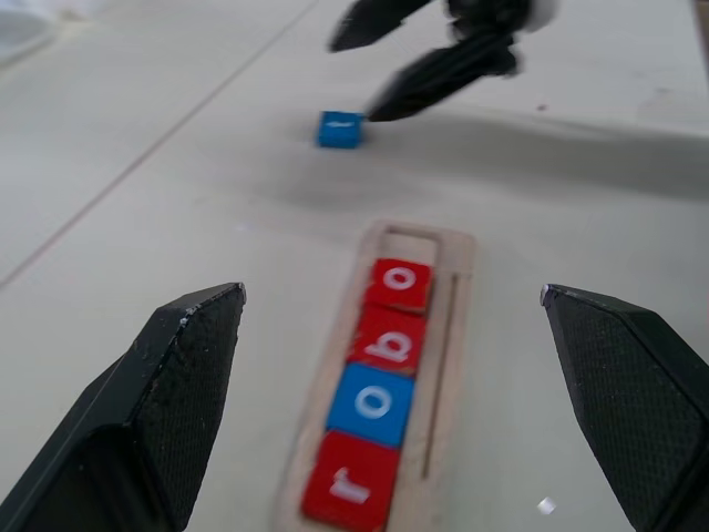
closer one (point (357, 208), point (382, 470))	point (382, 470)
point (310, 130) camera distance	31.9 cm
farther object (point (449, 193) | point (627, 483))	point (449, 193)
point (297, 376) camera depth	19.8 cm
